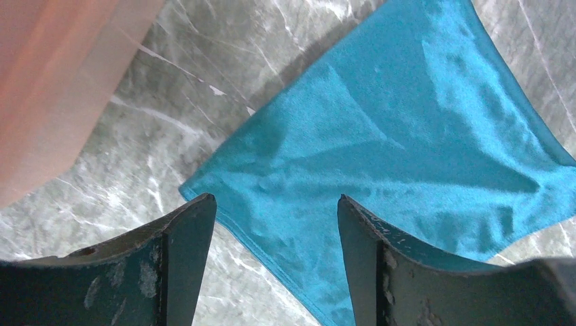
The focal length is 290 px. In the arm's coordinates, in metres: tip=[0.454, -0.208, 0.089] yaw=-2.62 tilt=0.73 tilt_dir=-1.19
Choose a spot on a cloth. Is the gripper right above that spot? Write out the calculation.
Cloth: at (405, 128)
Where the gripper would land: (266, 172)
Offset right in the image ~ 0.109 m
Offset up in the image ~ 0.033 m
Image right, in the arm's axes = (cos(yaw), sin(yaw)) = (cos(-2.62), sin(-2.62)) = (-0.867, -0.498)
Image up, in the arm's axes = (-sin(yaw), cos(yaw)) = (0.498, -0.867)
Move = offset right * image right + offset up * image up = 0.109 * (-0.867, -0.498) + 0.033 * (0.498, -0.867) = (-0.078, -0.083) m
Goal = tip + move = (0.454, -0.208) + (-0.078, -0.083) = (0.376, -0.291) m
Distance to move = sqrt((-0.078)**2 + (-0.083)**2) = 0.114 m
Lined up (within 0.02 m)? 0.114 >= 0.02, so no
